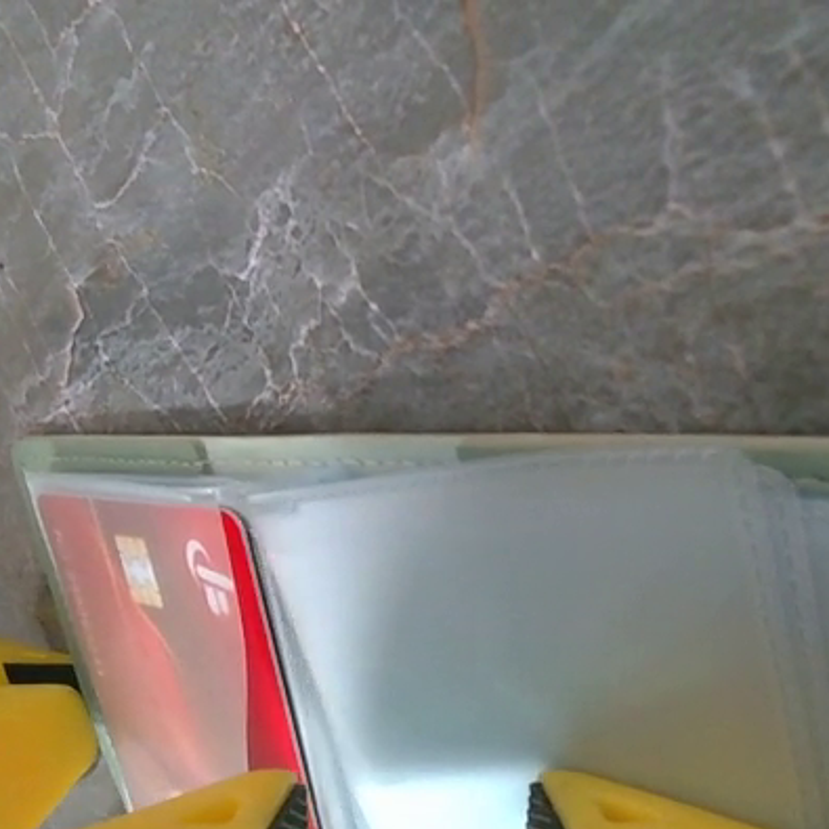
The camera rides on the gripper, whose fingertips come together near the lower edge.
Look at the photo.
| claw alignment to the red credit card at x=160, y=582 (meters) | left by 0.04, up by 0.01 |
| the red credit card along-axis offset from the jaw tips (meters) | 0.04 |
